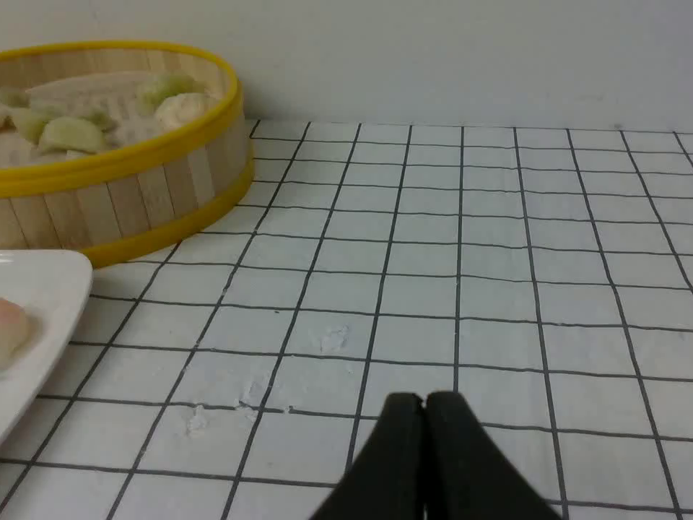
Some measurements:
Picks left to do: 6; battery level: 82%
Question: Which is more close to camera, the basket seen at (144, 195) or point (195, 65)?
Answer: basket seen at (144, 195)

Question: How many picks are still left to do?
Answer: There are 6 picks left to do.

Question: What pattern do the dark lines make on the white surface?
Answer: The dark lines form a grid across the white surface.

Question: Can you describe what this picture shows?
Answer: A dark gripper reaches over a white surface with grid lines, with a round yellow-rimmed basket holding pale green and whitish items and part of a white plate on the left.

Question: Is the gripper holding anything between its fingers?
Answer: No, it isn't.

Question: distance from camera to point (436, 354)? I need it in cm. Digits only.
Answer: 34.5

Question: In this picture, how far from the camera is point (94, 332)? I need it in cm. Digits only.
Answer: 37.9

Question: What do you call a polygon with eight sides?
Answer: An octagon.

